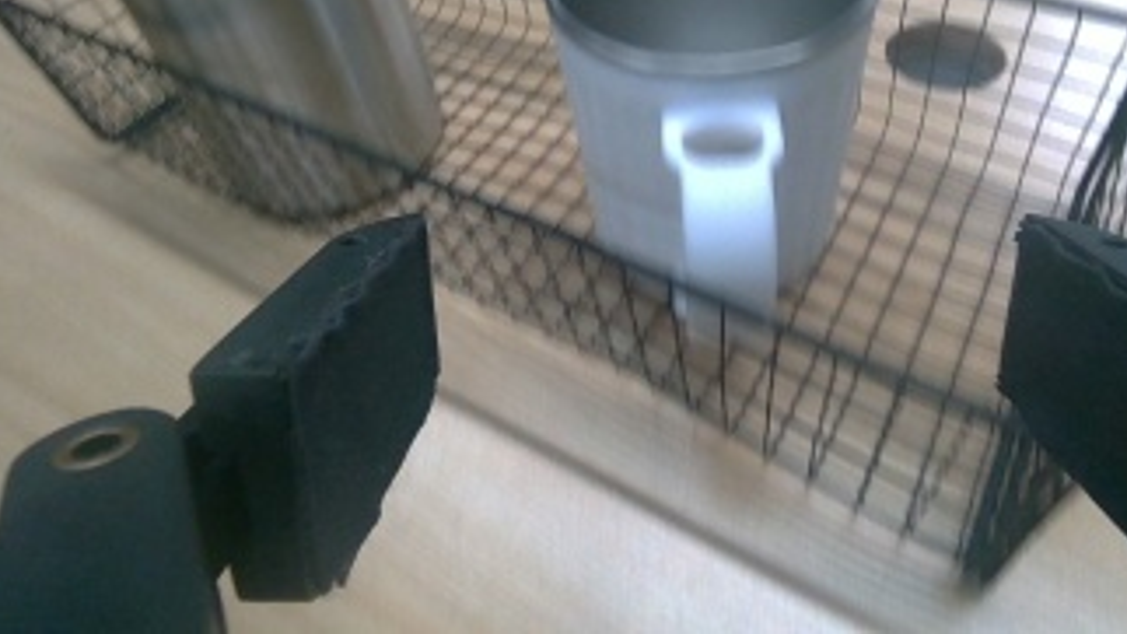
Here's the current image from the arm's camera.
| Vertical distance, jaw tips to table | 11.8 cm |
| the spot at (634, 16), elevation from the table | 7.2 cm |
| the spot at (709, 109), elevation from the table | 9.5 cm |
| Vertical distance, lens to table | 20.6 cm |
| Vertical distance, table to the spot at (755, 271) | 7.7 cm |
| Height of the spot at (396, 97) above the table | 3.7 cm |
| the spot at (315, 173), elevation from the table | 2.6 cm |
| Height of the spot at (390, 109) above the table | 3.5 cm |
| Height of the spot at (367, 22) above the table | 6.8 cm |
